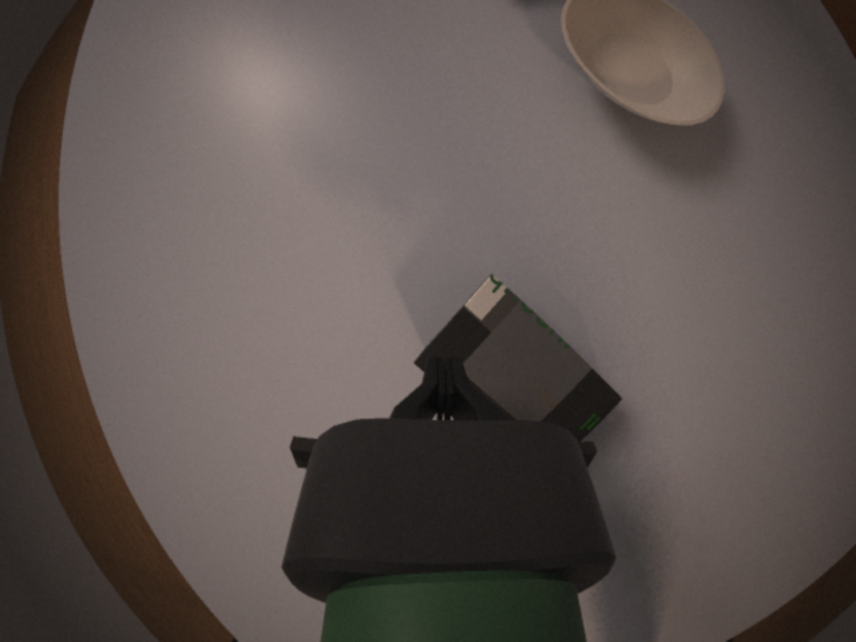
Comparing distances from the fingertips to the box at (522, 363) and to the bowl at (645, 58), the shorter one belongs to the box.
The Euclidean distance from the gripper fingertips to point (329, 64) is 0.247 m.
The along-axis distance from the fingertips to point (387, 211) works out to 0.109 m.
